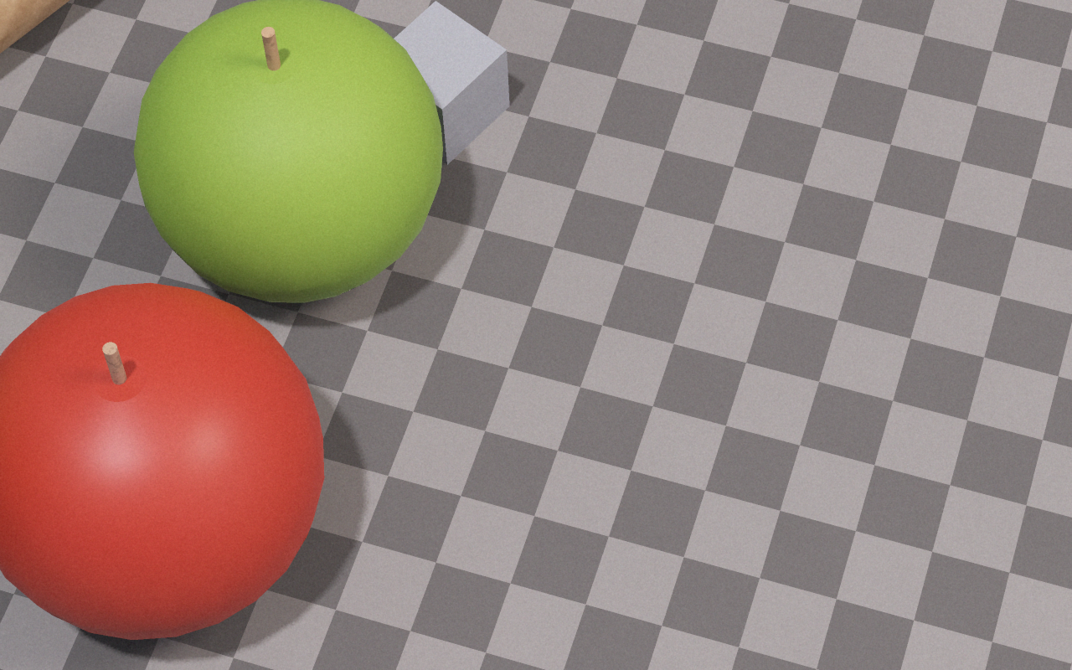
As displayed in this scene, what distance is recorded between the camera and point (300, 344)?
1.702ft

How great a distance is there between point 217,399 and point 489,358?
3.25 inches

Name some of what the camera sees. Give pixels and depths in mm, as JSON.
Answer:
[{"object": "cube", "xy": [458, 74], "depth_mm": 528}]

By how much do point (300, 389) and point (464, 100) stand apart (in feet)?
0.30

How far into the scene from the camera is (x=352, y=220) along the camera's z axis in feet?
1.60

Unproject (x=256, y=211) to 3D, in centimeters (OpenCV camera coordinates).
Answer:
(-5.2, -2.3, 48.3)

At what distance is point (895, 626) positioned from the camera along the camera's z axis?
0.48 m

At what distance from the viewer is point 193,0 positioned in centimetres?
56.4

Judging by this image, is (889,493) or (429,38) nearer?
(889,493)

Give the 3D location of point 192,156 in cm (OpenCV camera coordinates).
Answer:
(-6.4, -3.3, 48.4)

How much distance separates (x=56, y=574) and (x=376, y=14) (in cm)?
16.5

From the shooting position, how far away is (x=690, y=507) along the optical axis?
498 mm

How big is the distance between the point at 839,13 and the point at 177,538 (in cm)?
20.0

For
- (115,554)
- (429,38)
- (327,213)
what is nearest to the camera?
(115,554)

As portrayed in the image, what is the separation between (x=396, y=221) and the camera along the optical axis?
0.49 meters

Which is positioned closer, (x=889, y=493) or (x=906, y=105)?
(x=889, y=493)

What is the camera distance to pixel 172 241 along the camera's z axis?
0.50m

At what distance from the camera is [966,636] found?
1.584ft
